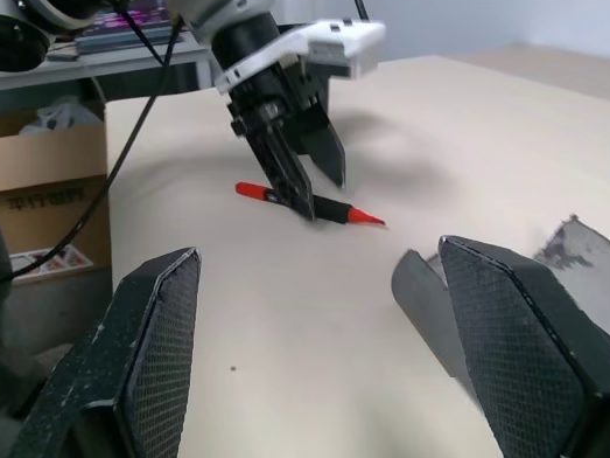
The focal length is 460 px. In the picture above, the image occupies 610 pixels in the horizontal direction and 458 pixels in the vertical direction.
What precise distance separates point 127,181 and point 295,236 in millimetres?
192

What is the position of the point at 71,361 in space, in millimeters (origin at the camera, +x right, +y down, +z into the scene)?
(-32, 18, 61)

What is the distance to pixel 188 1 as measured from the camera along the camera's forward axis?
0.299 meters

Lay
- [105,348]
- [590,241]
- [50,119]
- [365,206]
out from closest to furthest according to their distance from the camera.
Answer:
[105,348]
[590,241]
[365,206]
[50,119]

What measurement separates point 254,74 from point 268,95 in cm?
1.6

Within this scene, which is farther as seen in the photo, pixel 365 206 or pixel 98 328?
pixel 365 206

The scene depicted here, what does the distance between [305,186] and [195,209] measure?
0.099m

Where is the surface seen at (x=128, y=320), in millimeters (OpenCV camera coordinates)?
(-26, 14, 66)

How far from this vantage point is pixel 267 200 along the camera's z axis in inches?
14.90

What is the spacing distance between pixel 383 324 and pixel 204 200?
0.659 ft

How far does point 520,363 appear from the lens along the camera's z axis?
0.073m

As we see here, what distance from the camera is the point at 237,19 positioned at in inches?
12.11

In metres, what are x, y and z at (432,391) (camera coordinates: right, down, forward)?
(0.059, 0.075, 0.215)

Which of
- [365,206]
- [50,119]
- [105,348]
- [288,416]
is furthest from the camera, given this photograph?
[50,119]

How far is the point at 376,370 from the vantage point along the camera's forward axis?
0.227m

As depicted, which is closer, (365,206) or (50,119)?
(365,206)

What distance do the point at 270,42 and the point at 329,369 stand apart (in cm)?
22.0

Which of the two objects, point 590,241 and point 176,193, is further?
point 176,193

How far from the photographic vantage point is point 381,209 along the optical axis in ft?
1.182

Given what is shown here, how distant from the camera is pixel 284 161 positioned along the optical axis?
33.1 centimetres

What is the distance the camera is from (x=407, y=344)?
241 mm

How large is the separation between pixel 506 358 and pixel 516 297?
0.035ft

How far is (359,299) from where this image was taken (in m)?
0.272
